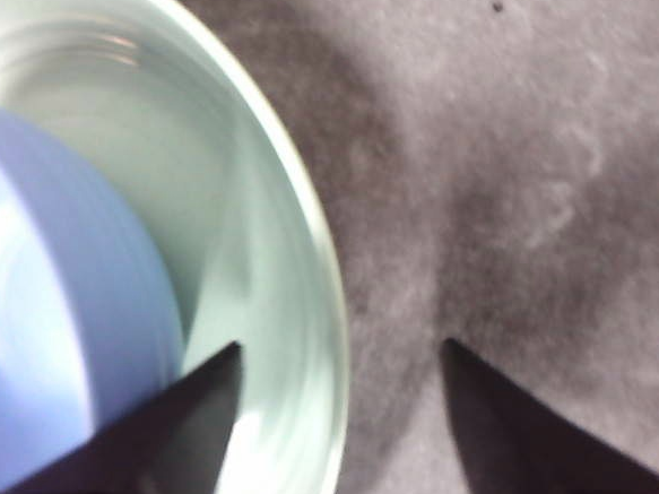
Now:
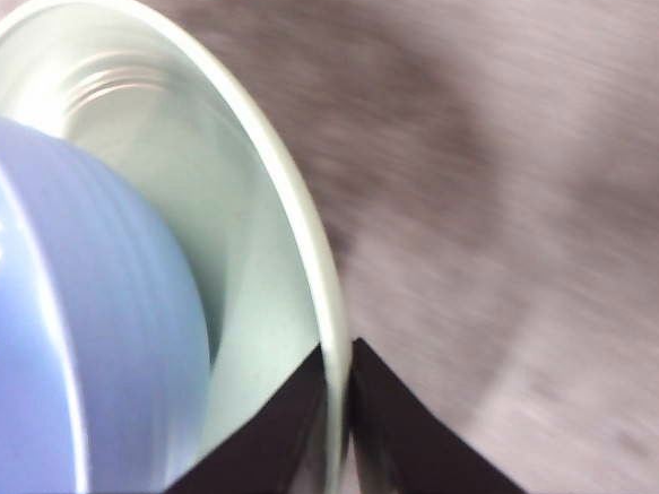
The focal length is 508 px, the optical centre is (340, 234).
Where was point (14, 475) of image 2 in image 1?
out of view
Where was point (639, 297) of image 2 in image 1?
[427, 196]
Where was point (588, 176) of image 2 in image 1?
[372, 73]
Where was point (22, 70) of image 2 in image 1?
out of view
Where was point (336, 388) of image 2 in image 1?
moved
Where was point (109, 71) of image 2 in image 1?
out of view
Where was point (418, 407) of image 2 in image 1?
on the gripper
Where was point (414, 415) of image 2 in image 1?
on the gripper
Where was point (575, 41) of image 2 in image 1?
out of view
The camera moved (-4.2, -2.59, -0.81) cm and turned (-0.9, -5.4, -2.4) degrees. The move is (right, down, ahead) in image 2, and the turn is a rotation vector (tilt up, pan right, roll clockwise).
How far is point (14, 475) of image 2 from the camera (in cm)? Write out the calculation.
In image 1: out of view, so can't triangulate
Estimated depth ≈ 14.2 cm
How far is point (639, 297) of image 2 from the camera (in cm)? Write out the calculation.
In image 1: (427, 196)
Lens distortion: small
Without the rotation = (427, 196) rotated by (0.9, 5.4, 2.4) degrees = (479, 192)
Shift in x = 479 - 639 = -160 px
Pixels from centre = 479 - 340 = 139 px
Depth = (focal length * move right - pixels from centre * move ahead) / shift = (508 * (-4.2) - 139 * (-0.81)) / (-160) = (-2133.6 - (-112.59)) / (-160) = -2021.01 / (-160) = 12.6 cm
